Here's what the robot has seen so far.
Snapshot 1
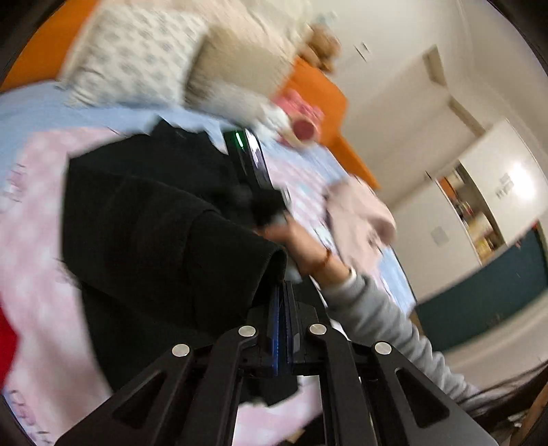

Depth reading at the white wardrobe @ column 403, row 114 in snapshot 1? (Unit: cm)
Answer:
That's 182 centimeters.
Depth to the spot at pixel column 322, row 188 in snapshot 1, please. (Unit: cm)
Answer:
About 92 centimeters from the camera.
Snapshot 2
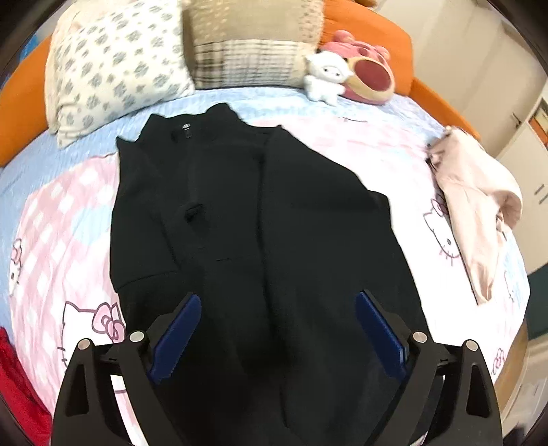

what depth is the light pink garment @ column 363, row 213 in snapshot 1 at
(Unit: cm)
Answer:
Its depth is about 69 centimeters.
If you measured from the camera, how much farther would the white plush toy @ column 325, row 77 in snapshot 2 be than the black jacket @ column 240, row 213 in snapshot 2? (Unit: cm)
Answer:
23 centimeters farther.
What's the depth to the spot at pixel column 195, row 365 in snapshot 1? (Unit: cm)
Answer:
6 centimeters.
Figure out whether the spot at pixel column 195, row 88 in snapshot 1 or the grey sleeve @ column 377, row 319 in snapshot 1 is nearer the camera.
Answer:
I'd say the grey sleeve @ column 377, row 319 in snapshot 1.
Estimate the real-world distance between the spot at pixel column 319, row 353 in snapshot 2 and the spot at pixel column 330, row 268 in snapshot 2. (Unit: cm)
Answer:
I get 9 centimeters.
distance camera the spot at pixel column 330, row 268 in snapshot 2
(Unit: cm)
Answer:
Roughly 22 centimeters from the viewpoint.
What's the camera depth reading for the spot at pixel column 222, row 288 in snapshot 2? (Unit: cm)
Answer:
It's about 19 centimeters away.
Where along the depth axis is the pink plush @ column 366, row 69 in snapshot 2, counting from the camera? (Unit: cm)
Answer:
It's about 45 centimeters away.
